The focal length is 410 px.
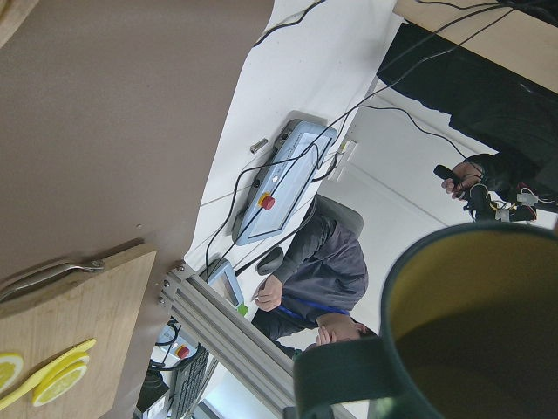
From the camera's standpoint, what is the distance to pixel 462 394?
0.169m

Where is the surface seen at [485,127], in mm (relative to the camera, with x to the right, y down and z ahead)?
(571, -236, 1124)

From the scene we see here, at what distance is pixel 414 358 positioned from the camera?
0.173 metres

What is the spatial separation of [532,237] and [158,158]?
314mm

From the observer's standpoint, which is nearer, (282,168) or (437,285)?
(437,285)

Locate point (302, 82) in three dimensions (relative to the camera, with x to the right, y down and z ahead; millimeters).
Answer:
(42, -233, 731)

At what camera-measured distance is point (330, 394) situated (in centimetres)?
11.3

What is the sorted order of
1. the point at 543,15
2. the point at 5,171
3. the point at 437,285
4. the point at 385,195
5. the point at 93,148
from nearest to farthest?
the point at 437,285, the point at 5,171, the point at 93,148, the point at 543,15, the point at 385,195

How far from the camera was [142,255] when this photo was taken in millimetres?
417

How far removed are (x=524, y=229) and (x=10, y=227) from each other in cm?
31.3

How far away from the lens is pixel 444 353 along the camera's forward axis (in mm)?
171

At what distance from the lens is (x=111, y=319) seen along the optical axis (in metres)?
0.443

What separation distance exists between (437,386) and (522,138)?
1.108m

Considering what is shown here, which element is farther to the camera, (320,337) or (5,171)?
(320,337)

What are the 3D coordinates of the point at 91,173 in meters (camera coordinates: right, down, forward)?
(-0.148, -0.030, 0.318)

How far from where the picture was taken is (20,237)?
30.0 cm

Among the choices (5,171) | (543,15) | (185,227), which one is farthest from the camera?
(543,15)

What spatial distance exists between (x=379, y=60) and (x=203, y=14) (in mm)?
751

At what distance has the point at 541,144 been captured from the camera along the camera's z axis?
105.5 centimetres

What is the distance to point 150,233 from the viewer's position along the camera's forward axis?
0.436 metres

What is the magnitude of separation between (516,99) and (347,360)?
113.0 centimetres

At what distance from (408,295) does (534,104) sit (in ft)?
3.591

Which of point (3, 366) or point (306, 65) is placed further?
point (306, 65)
